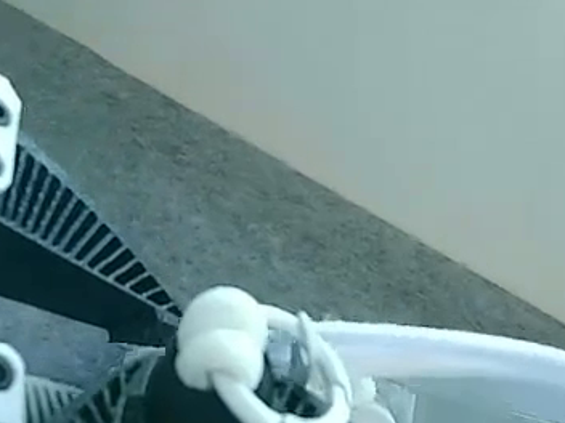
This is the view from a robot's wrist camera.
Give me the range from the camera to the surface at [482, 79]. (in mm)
457 mm.

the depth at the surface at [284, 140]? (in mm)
528 mm.

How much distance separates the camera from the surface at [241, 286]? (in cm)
40.5 cm.

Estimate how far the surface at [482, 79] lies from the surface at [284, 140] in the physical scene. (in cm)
14.3 cm.

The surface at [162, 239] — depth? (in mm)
411 mm.

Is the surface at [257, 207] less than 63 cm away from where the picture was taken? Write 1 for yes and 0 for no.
1

